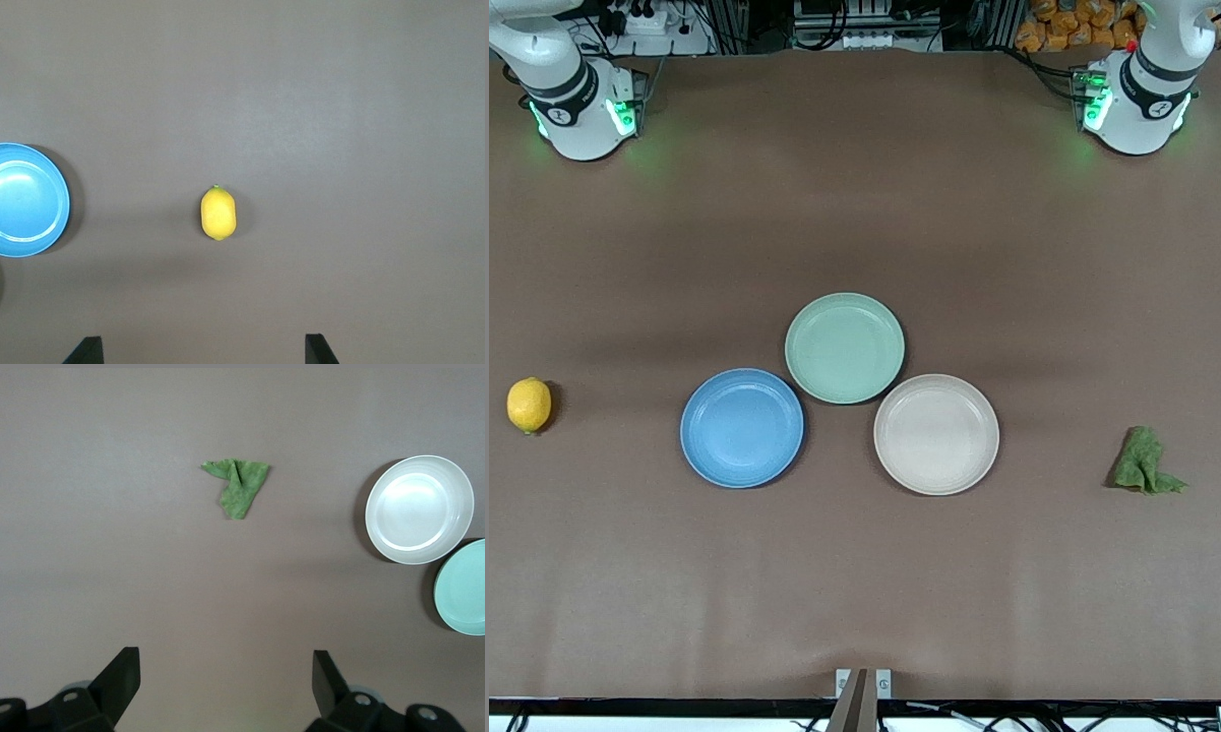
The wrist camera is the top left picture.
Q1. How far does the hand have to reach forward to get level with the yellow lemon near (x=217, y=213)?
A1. 39.5 centimetres

